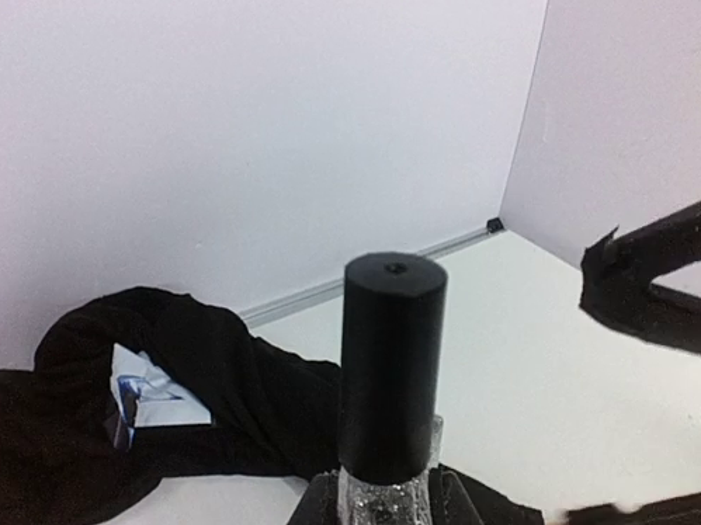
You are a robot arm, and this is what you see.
- Planning a pinch grasp: is the black cap narrower than the 1 inch finger gap? Yes or no?
- yes
- Tell me the distance from the camera to the bottle.
- 2.7 inches
- Judging from the image, how far is the black cap at 395,291 from the bottle at 389,427?
- 0.9 inches
